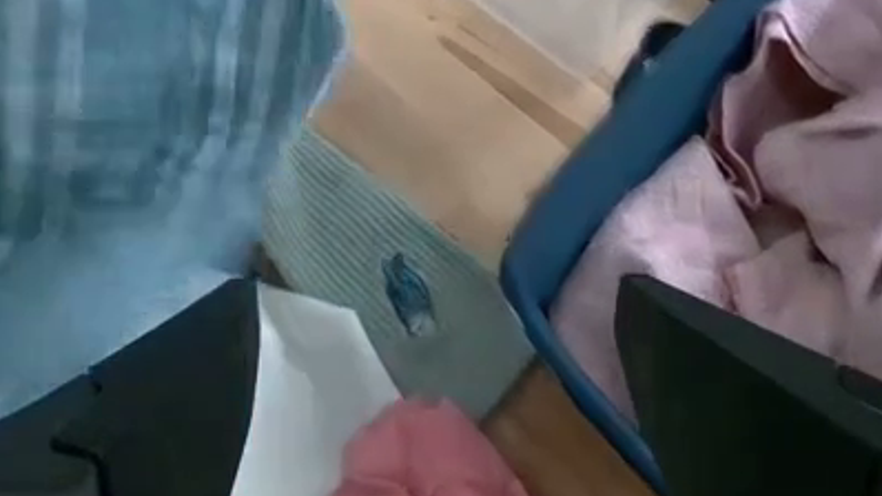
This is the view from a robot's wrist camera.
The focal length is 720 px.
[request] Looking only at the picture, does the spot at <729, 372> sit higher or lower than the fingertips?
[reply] lower
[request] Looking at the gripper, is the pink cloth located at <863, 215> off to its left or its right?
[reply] right
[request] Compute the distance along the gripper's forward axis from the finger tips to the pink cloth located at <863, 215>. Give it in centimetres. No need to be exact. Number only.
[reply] 15
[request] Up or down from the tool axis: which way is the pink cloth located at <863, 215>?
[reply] down
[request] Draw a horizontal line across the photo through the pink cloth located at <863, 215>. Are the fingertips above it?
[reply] no
